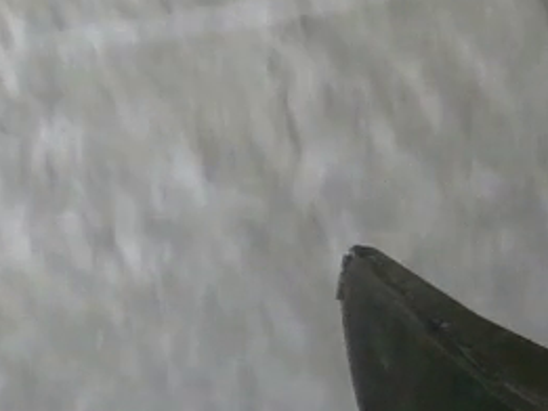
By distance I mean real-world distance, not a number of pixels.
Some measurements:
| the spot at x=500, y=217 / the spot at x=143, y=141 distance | 16.0 cm |
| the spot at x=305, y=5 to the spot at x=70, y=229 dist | 13.6 cm |
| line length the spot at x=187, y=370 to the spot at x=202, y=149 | 9.4 cm |
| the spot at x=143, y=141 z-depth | 33.9 cm |
